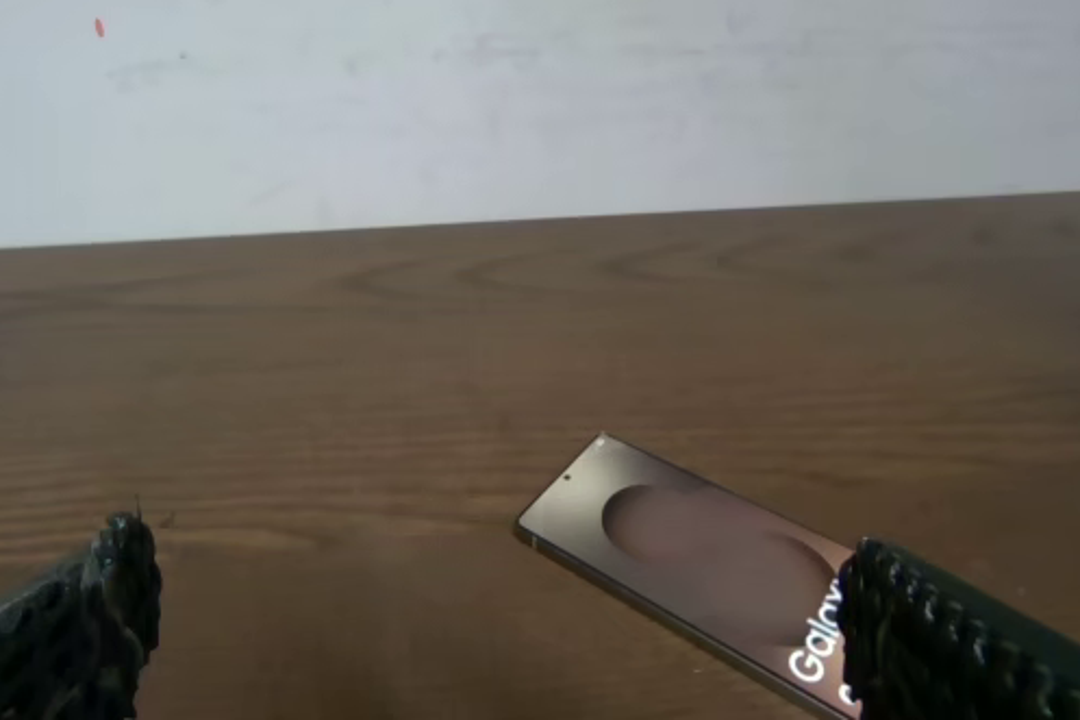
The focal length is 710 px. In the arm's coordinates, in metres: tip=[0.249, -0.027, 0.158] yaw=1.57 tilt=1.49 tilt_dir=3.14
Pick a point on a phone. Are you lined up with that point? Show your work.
Phone: pixel (729, 570)
Where the gripper would land if it went straight down: below the picture
Gap right in the picture ≈ 0.090 m
Gap up in the picture ≈ 0.134 m
Picture right, in the arm's axes = (cos(yaw), sin(yaw)) = (cos(1.57), sin(1.57)) = (0.001, 1.000)
Picture up, in the arm's axes = (-sin(yaw), cos(yaw)) = (-1.000, 0.001)
Move = gap right * picture right + gap up * picture up = 0.090 * (0.001, 1.000) + 0.134 * (-1.000, 0.001) = (-0.134, 0.090) m
New position = tip + move = (0.249, -0.027) + (-0.134, 0.090) = (0.115, 0.063) m
Distance to move = sqrt((-0.134)^2 + 0.090^2) = 0.161 m
Lined up (within 0.02 m)? 0.161 >= 0.02, so no
